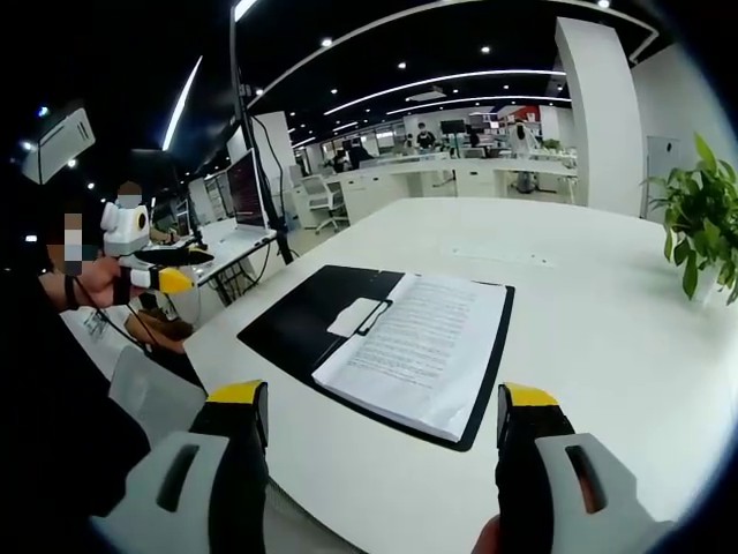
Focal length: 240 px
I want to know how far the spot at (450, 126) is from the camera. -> Maybe 477cm.
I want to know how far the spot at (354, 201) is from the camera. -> Maybe 297cm.
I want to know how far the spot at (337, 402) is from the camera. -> Maybe 29cm.
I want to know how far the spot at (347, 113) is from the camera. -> Maybe 487cm.
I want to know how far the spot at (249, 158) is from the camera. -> Maybe 53cm.
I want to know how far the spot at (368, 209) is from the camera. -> Maybe 292cm.
